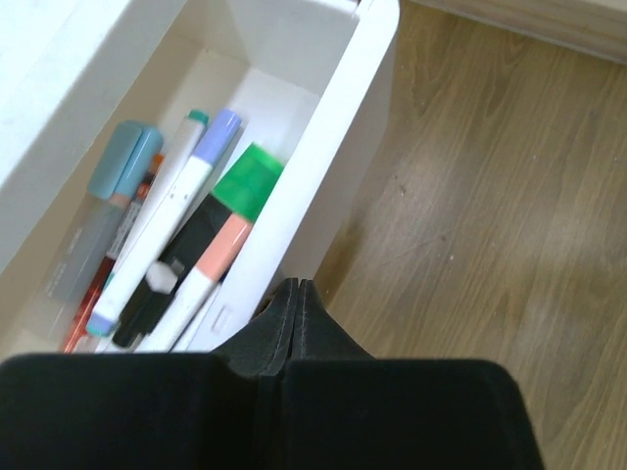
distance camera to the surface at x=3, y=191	12.0 centimeters
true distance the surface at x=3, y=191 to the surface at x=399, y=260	28.5 centimeters
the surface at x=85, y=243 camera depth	19.6 centimeters
